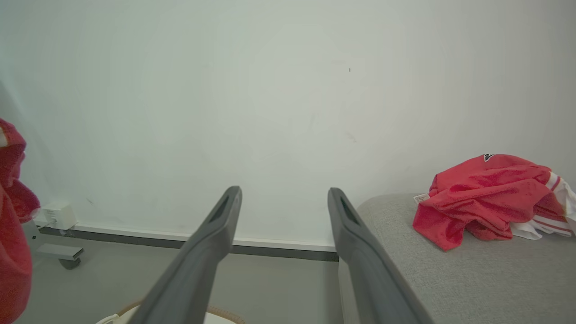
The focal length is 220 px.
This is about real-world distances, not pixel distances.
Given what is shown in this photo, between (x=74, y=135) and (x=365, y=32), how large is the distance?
90.1 cm

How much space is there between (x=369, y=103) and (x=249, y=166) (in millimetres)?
368

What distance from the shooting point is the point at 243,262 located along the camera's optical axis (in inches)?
29.93

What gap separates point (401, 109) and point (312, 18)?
298 mm

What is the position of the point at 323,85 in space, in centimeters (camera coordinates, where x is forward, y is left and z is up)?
(53.5, -9.1, 23.0)

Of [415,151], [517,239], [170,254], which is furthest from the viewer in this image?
[170,254]

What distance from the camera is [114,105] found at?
2.042 ft

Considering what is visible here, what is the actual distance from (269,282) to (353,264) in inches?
26.79

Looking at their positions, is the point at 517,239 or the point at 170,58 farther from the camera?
the point at 170,58

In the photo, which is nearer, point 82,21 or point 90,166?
point 82,21

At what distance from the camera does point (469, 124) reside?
1.724 ft

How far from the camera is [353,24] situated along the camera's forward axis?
1.559 feet

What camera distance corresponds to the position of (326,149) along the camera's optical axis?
0.60m

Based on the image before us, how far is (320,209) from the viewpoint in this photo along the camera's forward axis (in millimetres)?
677

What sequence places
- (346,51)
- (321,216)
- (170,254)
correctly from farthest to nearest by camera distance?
(170,254)
(321,216)
(346,51)

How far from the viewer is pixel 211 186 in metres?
0.69

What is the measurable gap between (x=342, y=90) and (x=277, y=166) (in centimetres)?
26.6

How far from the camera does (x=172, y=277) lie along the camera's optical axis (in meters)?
0.06

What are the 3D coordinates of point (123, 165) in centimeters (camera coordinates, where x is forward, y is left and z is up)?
(70.2, 53.2, 4.6)

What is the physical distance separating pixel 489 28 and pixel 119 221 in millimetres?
1226

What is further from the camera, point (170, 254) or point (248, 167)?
point (170, 254)

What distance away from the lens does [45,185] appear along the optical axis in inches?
30.84

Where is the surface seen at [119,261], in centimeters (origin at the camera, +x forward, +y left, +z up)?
(76.1, 59.8, -29.4)
